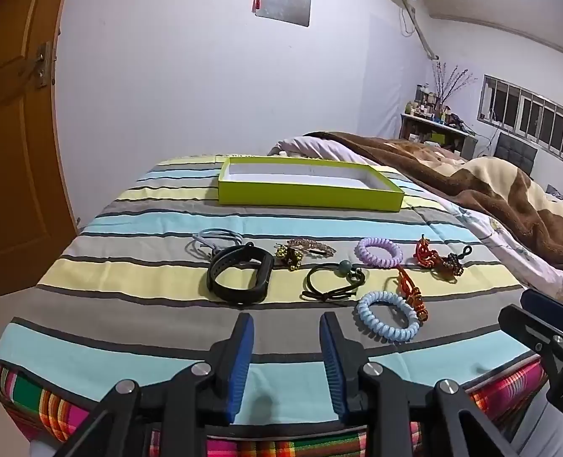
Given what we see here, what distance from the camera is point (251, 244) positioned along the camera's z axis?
0.245 m

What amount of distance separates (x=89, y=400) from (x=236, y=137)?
1499mm

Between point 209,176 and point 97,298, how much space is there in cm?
32.2

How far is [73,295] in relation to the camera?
175 millimetres

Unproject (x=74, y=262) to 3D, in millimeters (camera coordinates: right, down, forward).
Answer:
(-228, 31, 214)

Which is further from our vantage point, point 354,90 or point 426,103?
point 426,103

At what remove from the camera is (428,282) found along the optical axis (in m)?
0.235

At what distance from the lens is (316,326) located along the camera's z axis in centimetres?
18.0

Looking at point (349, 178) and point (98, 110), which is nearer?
point (349, 178)

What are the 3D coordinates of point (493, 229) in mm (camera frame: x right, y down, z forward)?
(535, -13, 493)

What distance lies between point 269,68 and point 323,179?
1235 mm

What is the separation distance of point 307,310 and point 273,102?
60.09 inches

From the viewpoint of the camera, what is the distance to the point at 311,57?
1433 mm

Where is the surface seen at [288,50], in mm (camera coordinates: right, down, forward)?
(34, -1114, 1323)

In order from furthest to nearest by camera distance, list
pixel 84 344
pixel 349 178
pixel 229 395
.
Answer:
pixel 349 178, pixel 84 344, pixel 229 395

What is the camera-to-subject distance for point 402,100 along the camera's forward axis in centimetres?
212.8

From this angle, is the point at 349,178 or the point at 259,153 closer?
the point at 349,178

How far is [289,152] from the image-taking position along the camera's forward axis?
881 mm

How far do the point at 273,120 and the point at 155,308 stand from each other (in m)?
1.537

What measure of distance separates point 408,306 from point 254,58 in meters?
1.515

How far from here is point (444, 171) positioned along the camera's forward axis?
2.567ft

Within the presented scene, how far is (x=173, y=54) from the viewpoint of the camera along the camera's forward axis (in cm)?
100.4

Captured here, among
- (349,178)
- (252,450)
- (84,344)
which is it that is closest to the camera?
(252,450)
